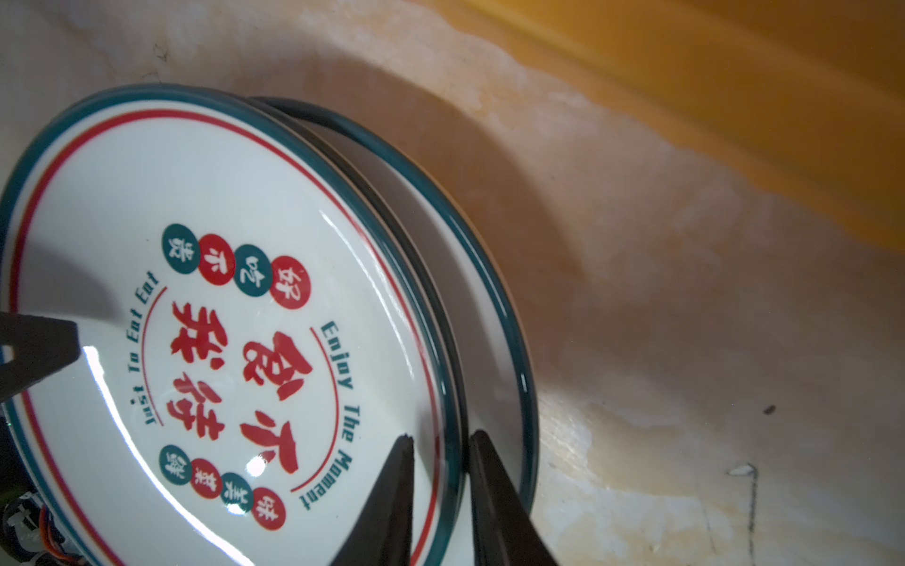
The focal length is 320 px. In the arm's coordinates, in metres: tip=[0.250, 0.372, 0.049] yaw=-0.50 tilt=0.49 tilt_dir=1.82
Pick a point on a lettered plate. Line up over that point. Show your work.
Lettered plate: pixel (205, 443)
Going straight down, the gripper lands at: (437, 450)
Error right in the picture ≈ -0.100 m
Error up in the picture ≈ -0.020 m (as if seen from straight overhead; perspective puts the point's pixel above the landing spot)
Picture right, in the arm's axes = (cos(yaw), sin(yaw)) = (cos(-0.50), sin(-0.50)) = (0.878, -0.479)
Picture up, in the arm's axes = (-sin(yaw), cos(yaw)) = (0.479, 0.878)
Move = error right · picture right + error up · picture up = -0.100 · (0.878, -0.479) + (-0.020) · (0.479, 0.878) = (-0.097, 0.030) m
New position = tip + move = (0.250, 0.372) + (-0.097, 0.030) = (0.153, 0.402) m
Length of the move = √((-0.097)² + 0.030²) = 0.102 m
Lined up before the move (within 0.02 m)? 0.102 ≥ 0.02, so no
